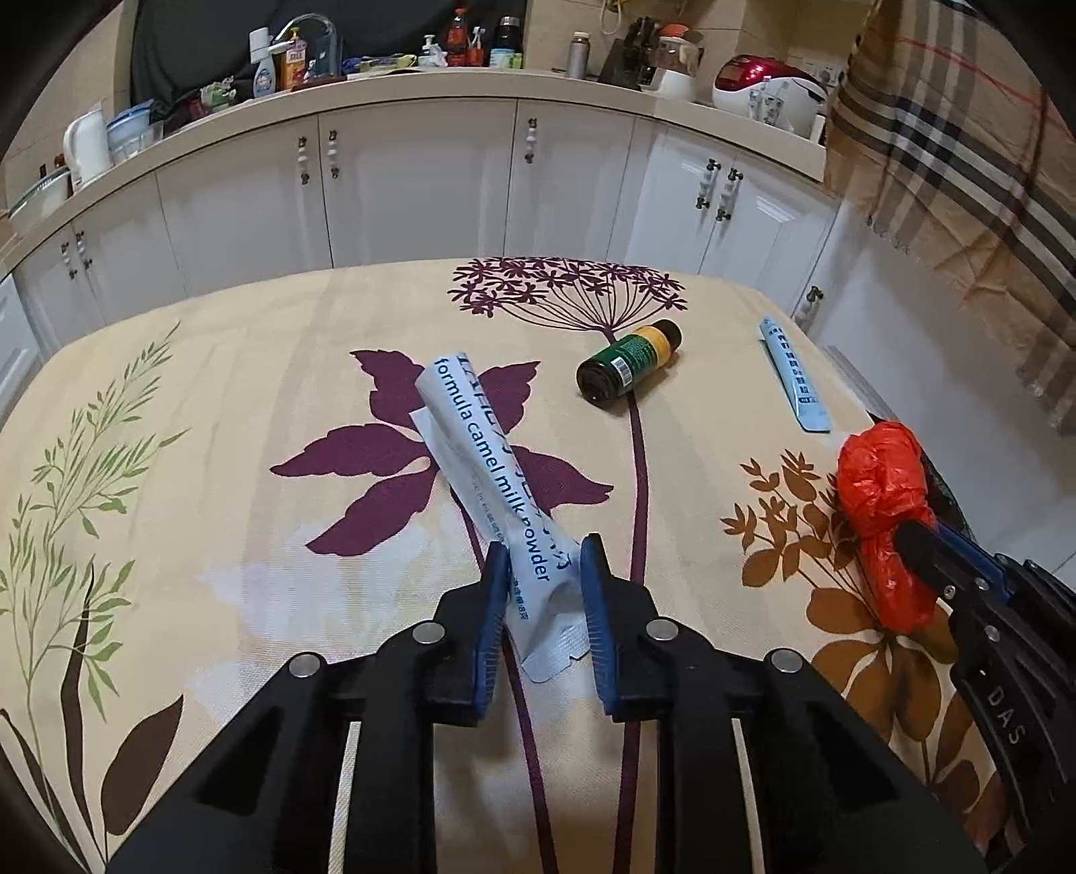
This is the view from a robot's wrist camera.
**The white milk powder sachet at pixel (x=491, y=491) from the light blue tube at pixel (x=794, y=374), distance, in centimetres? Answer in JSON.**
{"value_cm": 20.2}

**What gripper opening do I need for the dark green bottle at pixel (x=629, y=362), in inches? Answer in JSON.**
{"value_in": 0.9}

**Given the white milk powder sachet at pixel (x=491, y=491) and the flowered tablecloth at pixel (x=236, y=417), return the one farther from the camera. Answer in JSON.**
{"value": "flowered tablecloth"}

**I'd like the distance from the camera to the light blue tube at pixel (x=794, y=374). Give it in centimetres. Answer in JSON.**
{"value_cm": 21.6}

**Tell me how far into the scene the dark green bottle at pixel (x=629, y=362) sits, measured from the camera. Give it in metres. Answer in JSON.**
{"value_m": 0.183}

